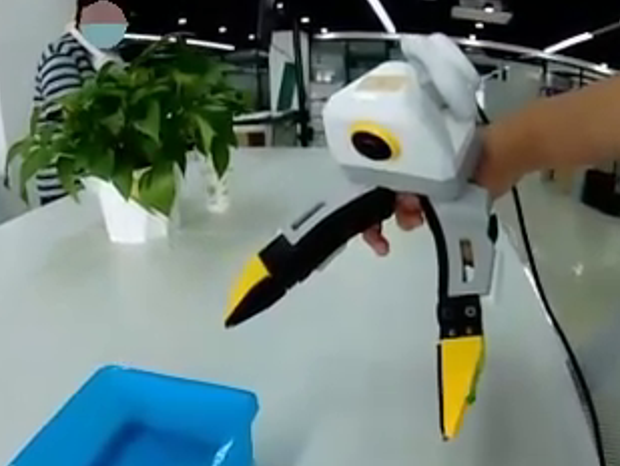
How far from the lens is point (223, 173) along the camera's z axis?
2.346ft

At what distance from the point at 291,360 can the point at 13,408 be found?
26.0 centimetres

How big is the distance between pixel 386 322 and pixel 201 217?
494 mm

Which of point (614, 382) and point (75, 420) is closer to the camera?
point (75, 420)

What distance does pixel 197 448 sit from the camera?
10.01 inches

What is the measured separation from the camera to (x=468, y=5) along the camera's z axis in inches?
194.53

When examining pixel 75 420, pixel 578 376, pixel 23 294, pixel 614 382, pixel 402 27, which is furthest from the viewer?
pixel 402 27

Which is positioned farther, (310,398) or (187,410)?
(310,398)

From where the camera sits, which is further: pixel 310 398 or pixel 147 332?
pixel 147 332

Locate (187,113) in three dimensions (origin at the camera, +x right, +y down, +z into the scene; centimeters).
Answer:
(-17.4, -18.3, 59.6)

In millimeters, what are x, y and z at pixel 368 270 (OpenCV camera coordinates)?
(76, 47, 551)

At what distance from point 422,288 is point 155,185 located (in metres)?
0.394

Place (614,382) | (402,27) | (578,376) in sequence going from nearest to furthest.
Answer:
1. (614,382)
2. (578,376)
3. (402,27)

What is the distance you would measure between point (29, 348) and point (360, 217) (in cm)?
37.3

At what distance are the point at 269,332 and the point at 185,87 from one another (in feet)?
1.377

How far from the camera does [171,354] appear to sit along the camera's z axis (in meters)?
0.370

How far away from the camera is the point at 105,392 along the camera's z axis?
0.255 m

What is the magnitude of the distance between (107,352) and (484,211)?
35.3 cm

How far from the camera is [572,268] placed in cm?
273.3

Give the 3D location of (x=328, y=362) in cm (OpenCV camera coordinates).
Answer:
(1.7, 11.2, 35.8)

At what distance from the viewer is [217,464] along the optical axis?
18.9cm

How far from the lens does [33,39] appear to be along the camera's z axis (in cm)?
251.3

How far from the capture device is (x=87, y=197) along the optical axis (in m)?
1.097
